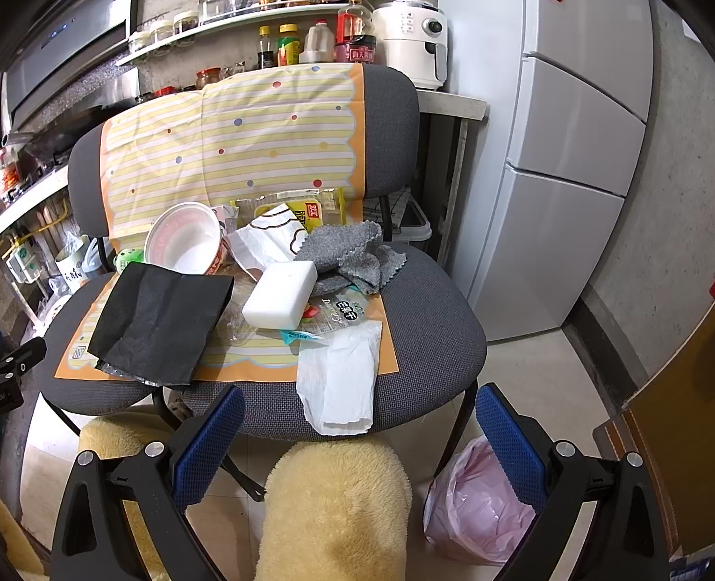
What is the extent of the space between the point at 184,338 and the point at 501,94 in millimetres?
750

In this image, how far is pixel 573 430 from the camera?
647 millimetres

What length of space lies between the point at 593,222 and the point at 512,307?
14.91 inches

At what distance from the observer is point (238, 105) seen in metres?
0.407

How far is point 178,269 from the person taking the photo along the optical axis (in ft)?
1.452

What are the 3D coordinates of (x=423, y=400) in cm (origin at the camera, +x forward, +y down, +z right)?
(30.1, 12.3, 7.4)

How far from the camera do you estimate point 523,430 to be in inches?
2.76

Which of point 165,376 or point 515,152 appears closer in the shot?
point 165,376

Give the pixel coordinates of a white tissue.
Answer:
[338,376]

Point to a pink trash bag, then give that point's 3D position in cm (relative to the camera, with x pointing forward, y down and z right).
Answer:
[478,507], at (42.2, 43.7, 24.8)

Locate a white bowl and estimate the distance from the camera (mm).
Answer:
(183, 238), 448 mm

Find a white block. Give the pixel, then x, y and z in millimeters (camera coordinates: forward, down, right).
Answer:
[280,295], at (345, 6, -95)

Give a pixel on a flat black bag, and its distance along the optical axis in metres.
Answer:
(158, 318), 0.331 metres

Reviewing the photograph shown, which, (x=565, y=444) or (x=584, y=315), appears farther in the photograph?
(x=584, y=315)

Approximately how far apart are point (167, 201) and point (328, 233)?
0.340 m

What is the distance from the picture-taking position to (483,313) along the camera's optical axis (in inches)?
31.35

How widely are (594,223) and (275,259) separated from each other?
84.6 centimetres

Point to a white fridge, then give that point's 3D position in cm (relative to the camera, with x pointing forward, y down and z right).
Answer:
(577, 152), at (46.7, -33.3, 50.8)

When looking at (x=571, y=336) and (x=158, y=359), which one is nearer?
(x=158, y=359)

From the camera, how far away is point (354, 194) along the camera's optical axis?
1.713 ft

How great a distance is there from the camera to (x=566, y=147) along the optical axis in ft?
1.516

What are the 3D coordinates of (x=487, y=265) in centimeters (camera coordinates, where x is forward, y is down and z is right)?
(68.2, -6.6, 33.1)

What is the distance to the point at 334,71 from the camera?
0.418 metres
